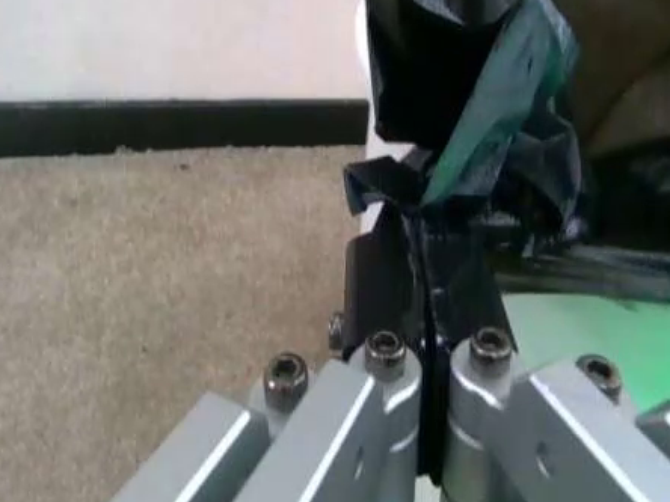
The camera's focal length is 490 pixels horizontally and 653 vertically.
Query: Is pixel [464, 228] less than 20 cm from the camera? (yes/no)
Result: yes
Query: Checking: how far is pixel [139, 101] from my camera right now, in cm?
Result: 58.3 cm
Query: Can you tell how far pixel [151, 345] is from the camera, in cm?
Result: 44.2 cm
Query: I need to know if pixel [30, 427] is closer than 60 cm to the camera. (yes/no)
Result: yes
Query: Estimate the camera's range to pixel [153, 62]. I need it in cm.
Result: 56.5 cm
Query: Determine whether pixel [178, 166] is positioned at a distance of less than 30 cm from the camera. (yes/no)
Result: no
